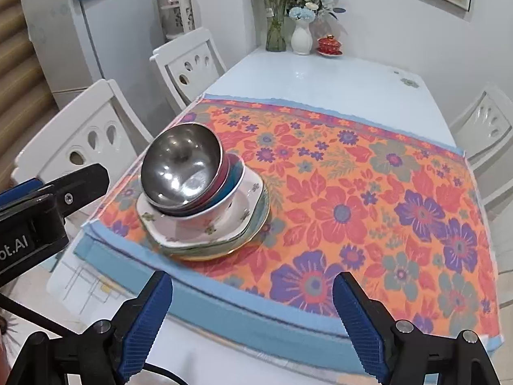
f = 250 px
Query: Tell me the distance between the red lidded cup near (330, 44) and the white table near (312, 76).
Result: 28.3 cm
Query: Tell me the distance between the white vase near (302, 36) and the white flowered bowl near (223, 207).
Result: 92.5 cm
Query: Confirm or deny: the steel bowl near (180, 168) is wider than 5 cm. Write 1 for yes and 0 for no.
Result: 1
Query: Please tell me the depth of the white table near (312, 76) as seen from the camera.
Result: 75.0 cm
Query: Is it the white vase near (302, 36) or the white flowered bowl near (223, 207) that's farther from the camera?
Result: the white vase
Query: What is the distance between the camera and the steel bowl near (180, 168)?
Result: 32.1 cm
